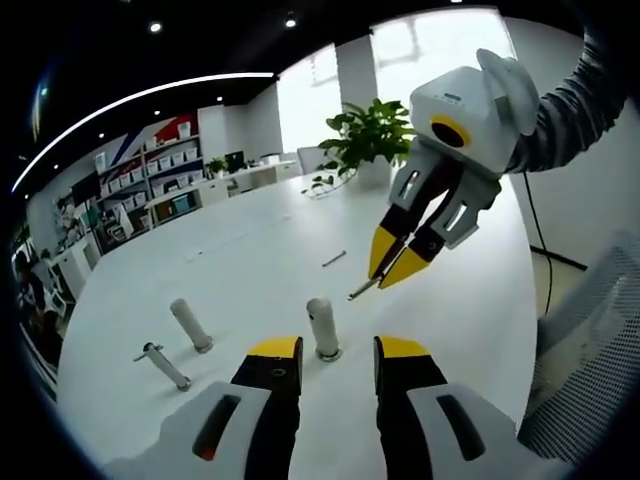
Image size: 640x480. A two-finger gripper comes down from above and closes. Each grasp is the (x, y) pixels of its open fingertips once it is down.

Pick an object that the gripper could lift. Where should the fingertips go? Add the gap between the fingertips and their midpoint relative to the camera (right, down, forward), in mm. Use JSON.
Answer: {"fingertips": [[300, 335], [347, 326]], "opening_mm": 41, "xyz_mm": [-7, 74, 170]}

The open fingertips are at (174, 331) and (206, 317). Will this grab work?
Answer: Yes

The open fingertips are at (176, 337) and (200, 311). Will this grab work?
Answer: Yes

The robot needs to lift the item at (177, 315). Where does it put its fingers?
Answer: [[175, 334], [204, 314]]

